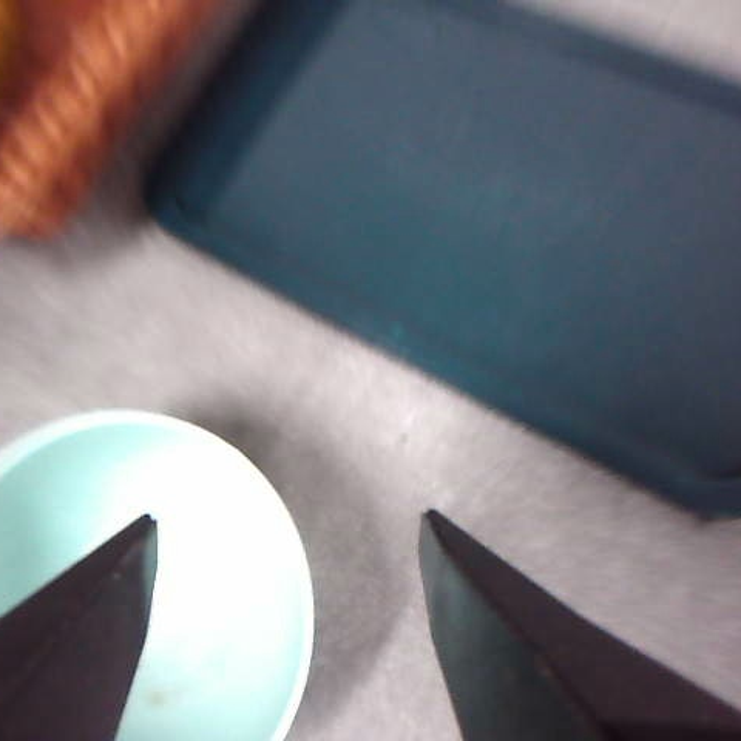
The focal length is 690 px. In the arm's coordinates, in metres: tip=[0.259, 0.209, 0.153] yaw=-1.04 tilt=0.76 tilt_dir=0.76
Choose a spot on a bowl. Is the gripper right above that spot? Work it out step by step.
Bowl: at (229, 647)
Where the gripper would land: (362, 585)
Error right in the image ~ -0.047 m
Error up in the image ~ -0.021 m
Image right, in the arm's axes = (cos(yaw), sin(yaw)) = (cos(-1.04), sin(-1.04)) = (0.506, -0.862)
Image up, in the arm's axes = (-sin(yaw), cos(yaw)) = (0.862, 0.506)
Move = error right * image right + error up * image up = -0.047 * (0.506, -0.862) + (-0.021) * (0.862, 0.506) = (-0.042, 0.030) m
New position = tip + move = (0.259, 0.209) + (-0.042, 0.030) = (0.217, 0.239) m
Length of the move = sqrt((-0.042)**2 + 0.030**2) = 0.052 m
Lined up (within 0.02 m)? 0.052 >= 0.02, so no
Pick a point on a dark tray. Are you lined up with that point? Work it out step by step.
Dark tray: at (513, 196)
Where the gripper would land: (362, 585)
Error right in the image ~ 0.064 m
Error up in the image ~ 0.146 m
Image right, in the arm's axes = (cos(yaw), sin(yaw)) = (cos(-1.04), sin(-1.04)) = (0.506, -0.862)
Image up, in the arm's axes = (-sin(yaw), cos(yaw)) = (0.862, 0.506)
Move = error right * image right + error up * image up = 0.064 * (0.506, -0.862) + 0.146 * (0.862, 0.506) = (0.158, 0.019) m
New position = tip + move = (0.259, 0.209) + (0.158, 0.019) = (0.417, 0.228) m
Length of the move = sqrt(0.158**2 + 0.019**2) = 0.159 m
Lined up (within 0.02 m)? 0.159 >= 0.02, so no
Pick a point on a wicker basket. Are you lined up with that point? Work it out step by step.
Wicker basket: at (101, 54)
Where the gripper would land: (362, 585)
Error right in the image ~ -0.080 m
Error up in the image ~ 0.174 m
Image right, in the arm's axes = (cos(yaw), sin(yaw)) = (cos(-1.04), sin(-1.04)) = (0.506, -0.862)
Image up, in the arm's axes = (-sin(yaw), cos(yaw)) = (0.862, 0.506)
Move = error right * image right + error up * image up = -0.080 * (0.506, -0.862) + 0.174 * (0.862, 0.506) = (0.110, 0.157) m
New position = tip + move = (0.259, 0.209) + (0.110, 0.157) = (0.369, 0.366) m
Length of the move = sqrt(0.110**2 + 0.157**2) = 0.192 m
Lined up (within 0.02 m)? 0.192 >= 0.02, so no
